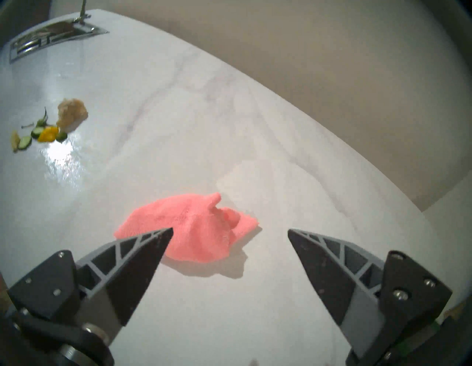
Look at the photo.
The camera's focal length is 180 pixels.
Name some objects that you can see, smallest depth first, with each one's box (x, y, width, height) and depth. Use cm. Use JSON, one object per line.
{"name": "pink cloth", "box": [114, 193, 144, 70], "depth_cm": 20.7}
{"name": "green vegetable slice", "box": [56, 131, 12, 11], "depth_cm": 24.9}
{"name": "beige ginger piece", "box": [56, 99, 32, 29], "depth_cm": 26.0}

